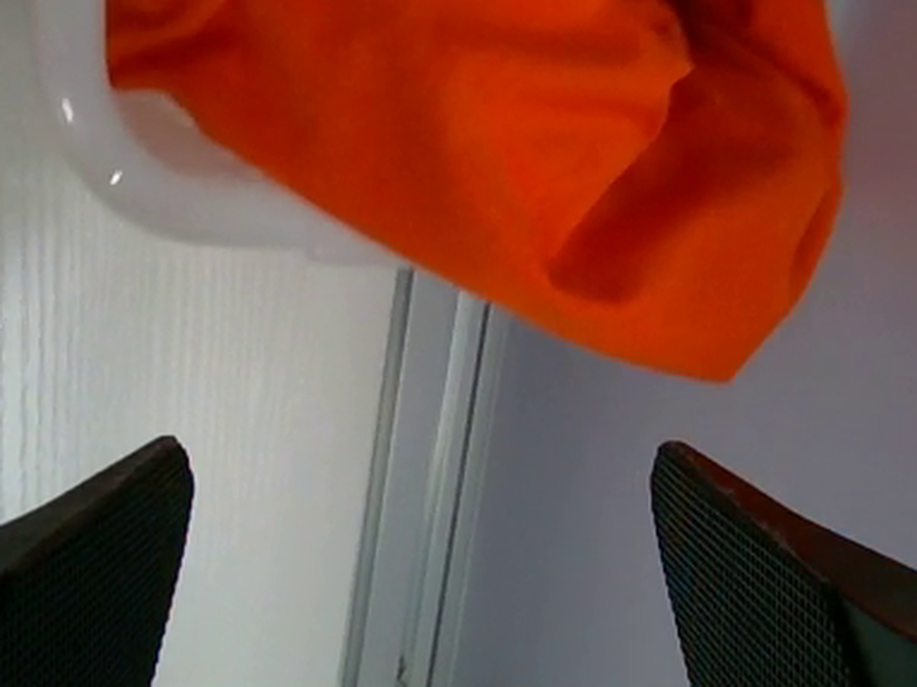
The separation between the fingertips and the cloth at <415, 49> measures 3.6 inches.
